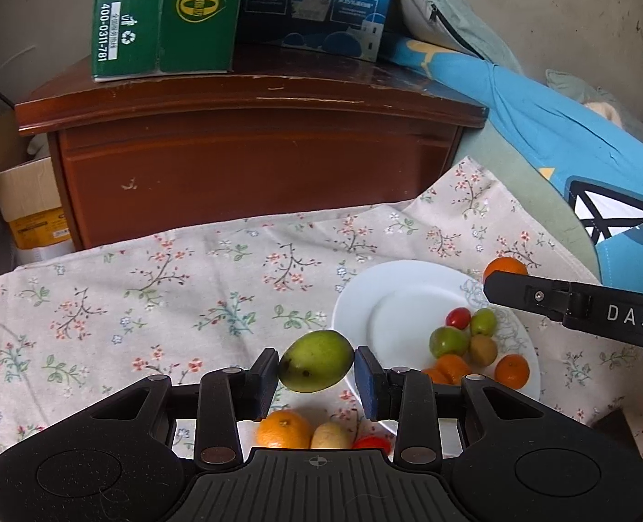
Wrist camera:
is the white plate at [391, 287] closer than 73 centimetres to the camera
Write 1 for yes and 0 for no.
Answer: 1
In terms of distance from the camera, does the wooden nightstand at [250, 158] exceed the yellowish fruit at [329, 435]? Write 1 for yes and 0 for no.
Answer: 1
How far would I have to move to get from the spot at [538, 91] to the white plate at [391, 287] in a straight line, in centimeters? Round it. Say it as you would aloud.
Answer: Twenty-nine centimetres.
Which is closer to where the photo was taken from, the kiwi at [484, 349] or the green carton at [162, 15]?
Answer: The green carton.
between the blue carton at [318, 2] and the cherry tomato at [458, 317] which is further from camera
Answer: The blue carton.
What's nearer the camera in this picture, the green mango at [316, 361] or the spot at [538, 91]?
Answer: The green mango at [316, 361].
need distance the wooden nightstand at [250, 158] to the spot at [600, 322]
Answer in centimeters. Round it. Say it as you would aloud.
Answer: Thirty-one centimetres.
Answer this for the image: the blue cushion at [571, 148] closer to the camera than the cardboard box at [31, 204]? Write 1 for yes and 0 for no.
Answer: 1
